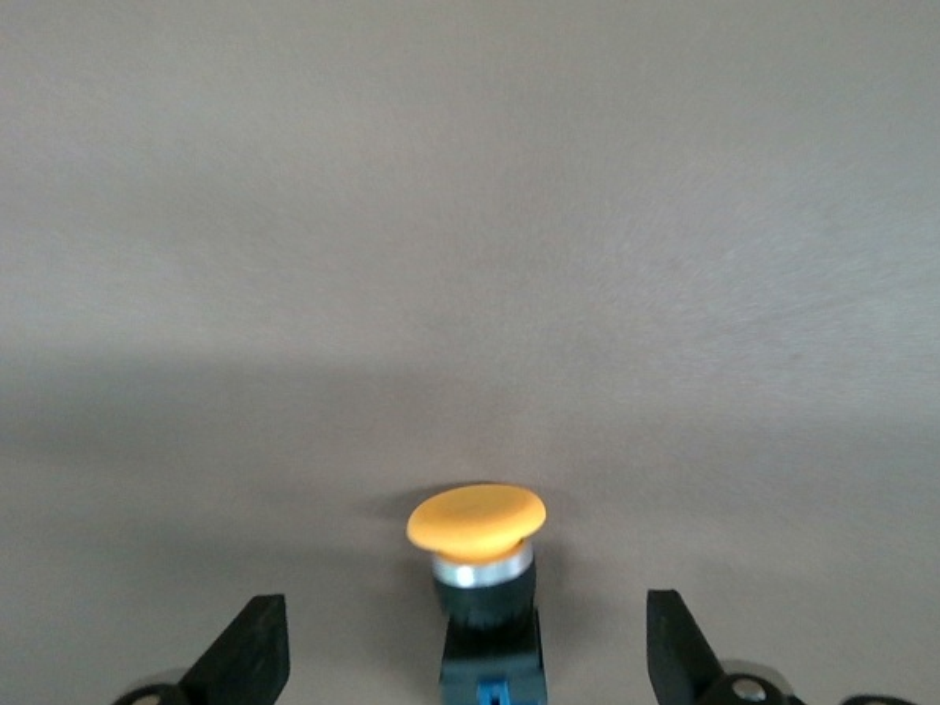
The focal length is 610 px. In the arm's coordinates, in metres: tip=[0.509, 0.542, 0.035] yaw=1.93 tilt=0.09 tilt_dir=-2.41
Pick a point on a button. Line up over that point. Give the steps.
Button: pixel (480, 592)
Going straight down, the gripper lands at: (468, 601)
Offset right in the picture: about 0.003 m
Offset up in the picture: about 0.002 m
Picture right, in the arm's axes = (cos(yaw), sin(yaw)) = (cos(1.93), sin(1.93)) = (-0.352, 0.936)
Picture up, in the arm's axes = (-sin(yaw), cos(yaw)) = (-0.936, -0.352)
Move = offset right * picture right + offset up * picture up = 0.003 * (-0.352, 0.936) + 0.002 * (-0.936, -0.352) = (-0.003, 0.002) m
Goal = tip + move = (0.509, 0.542) + (-0.003, 0.002) = (0.506, 0.544) m
Distance to move = sqrt((-0.003)^2 + 0.002^2) = 0.004 m
Lined up before the move (within 0.02 m)? 0.004 < 0.02, so yes
